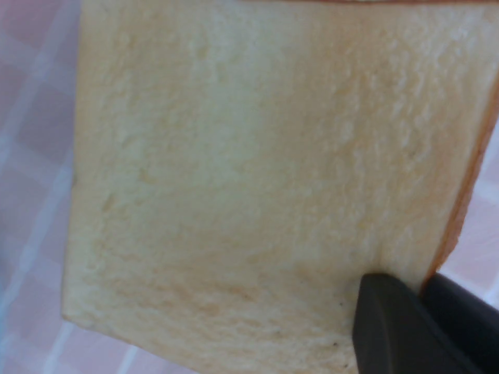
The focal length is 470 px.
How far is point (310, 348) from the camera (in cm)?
11.6
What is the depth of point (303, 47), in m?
0.109
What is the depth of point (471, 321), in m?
0.094
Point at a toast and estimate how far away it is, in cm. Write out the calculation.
Location: (279, 156)
Endpoints: (73, 186), (472, 186)
Apparent span = 472 - 73 = 399 px
Actual span ≈ 9.6 cm
Distance from the camera = focal length × actual span / apparent span = 470 × 9.6 / 399 = 11.3 cm
